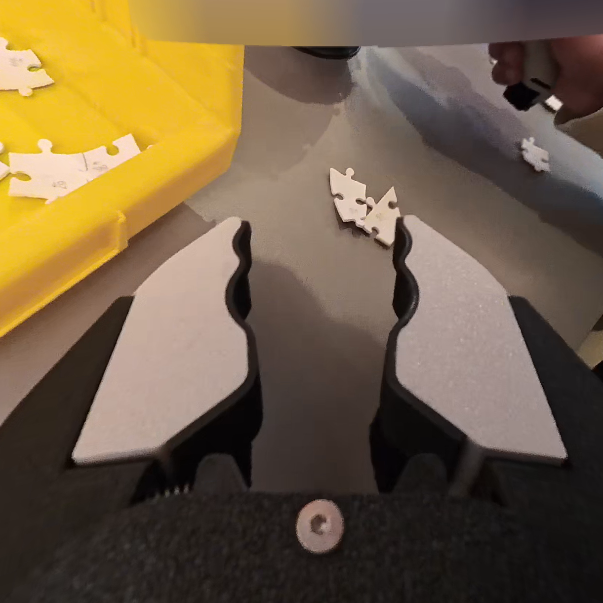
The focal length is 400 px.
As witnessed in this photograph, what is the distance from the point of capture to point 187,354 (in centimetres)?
8.1

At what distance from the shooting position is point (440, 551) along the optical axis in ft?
0.165

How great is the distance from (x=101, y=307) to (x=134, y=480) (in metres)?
0.128

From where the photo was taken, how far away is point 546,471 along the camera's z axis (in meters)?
0.060

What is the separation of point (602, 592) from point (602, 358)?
274 mm

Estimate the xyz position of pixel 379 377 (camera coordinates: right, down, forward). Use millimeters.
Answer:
(39, 35, 201)

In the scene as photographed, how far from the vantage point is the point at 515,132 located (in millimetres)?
330

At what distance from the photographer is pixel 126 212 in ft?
0.468

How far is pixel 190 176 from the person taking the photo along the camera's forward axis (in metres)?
0.162

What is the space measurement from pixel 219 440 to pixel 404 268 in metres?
0.058

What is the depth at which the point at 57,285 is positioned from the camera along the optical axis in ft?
0.467

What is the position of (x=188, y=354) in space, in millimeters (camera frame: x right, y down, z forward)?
(-21, 9, 81)

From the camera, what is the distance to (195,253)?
0.353 ft

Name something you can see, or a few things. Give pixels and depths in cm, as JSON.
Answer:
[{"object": "yellow bin", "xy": [171, 180], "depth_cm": 15.2}]
